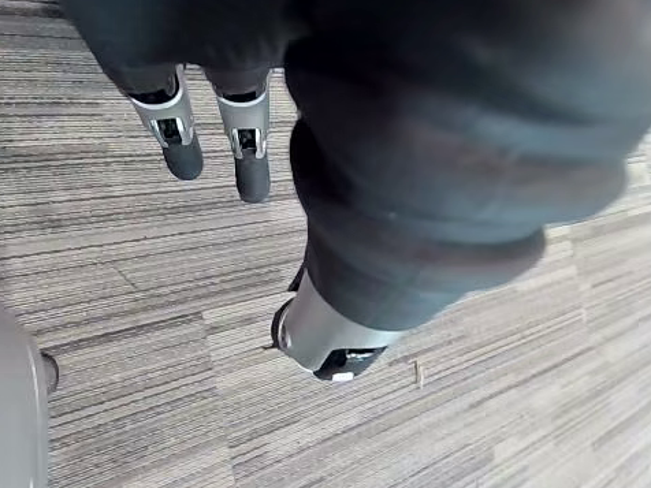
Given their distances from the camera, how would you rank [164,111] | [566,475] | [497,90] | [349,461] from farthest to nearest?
1. [566,475]
2. [349,461]
3. [164,111]
4. [497,90]

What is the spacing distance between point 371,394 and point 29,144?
0.600 metres

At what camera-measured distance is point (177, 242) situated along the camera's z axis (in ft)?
1.795

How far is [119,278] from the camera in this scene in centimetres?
50.8

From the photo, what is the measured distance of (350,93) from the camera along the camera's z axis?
0.061m

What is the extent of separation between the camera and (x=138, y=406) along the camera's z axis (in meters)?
0.503

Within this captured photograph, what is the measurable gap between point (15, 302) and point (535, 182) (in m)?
0.554

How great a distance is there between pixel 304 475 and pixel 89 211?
0.477 m

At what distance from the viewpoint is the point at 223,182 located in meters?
0.588

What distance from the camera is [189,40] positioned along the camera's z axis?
8.3 centimetres

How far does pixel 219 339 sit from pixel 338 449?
0.855 feet

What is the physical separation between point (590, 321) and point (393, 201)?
1.120m

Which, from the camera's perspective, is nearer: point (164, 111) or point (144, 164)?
point (164, 111)

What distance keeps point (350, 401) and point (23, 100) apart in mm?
612

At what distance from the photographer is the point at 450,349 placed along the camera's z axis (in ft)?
2.542

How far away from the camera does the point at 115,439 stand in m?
0.487

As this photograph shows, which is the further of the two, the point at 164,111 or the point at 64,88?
the point at 64,88

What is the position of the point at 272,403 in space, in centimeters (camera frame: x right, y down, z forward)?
(-7.7, 23.3, 59.2)

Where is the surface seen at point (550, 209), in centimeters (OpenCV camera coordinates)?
(3.6, -0.5, 6.8)

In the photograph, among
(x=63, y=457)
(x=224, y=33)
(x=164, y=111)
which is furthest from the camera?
(x=63, y=457)

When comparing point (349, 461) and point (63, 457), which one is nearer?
point (63, 457)

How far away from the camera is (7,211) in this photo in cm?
45.8

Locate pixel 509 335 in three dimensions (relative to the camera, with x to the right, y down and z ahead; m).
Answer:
(0.370, 0.187, 0.858)
